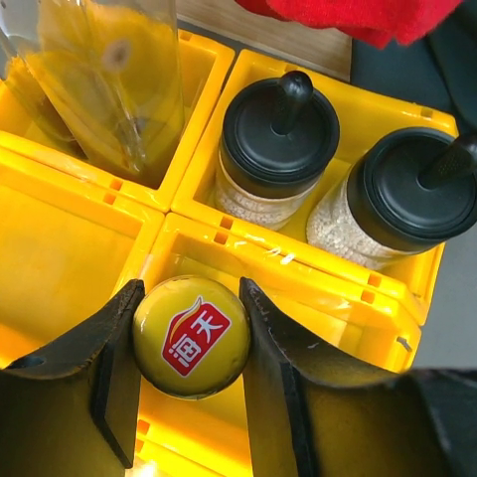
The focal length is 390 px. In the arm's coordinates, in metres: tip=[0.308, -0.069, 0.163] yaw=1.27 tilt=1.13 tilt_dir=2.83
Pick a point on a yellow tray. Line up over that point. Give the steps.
Yellow tray: pixel (369, 114)
Where the gripper would land: (192, 289)
Offset right in the picture ≈ 0.114 m
Offset up in the picture ≈ 0.120 m
Picture right, in the arm's axes = (cos(yaw), sin(yaw)) = (cos(1.27), sin(1.27)) = (0.296, 0.955)
Picture up, in the arm's axes = (-sin(yaw), cos(yaw)) = (-0.955, 0.296)
Move = offset right * picture right + offset up * picture up = 0.114 * (0.296, 0.955) + 0.120 * (-0.955, 0.296) = (-0.081, 0.144) m
Target = tip + move = (0.308, -0.069) + (-0.081, 0.144) = (0.227, 0.075) m
Length of the move = sqrt((-0.081)^2 + 0.144^2) = 0.165 m
Lined up already (within 0.02 m)? 0.165 >= 0.02, so no
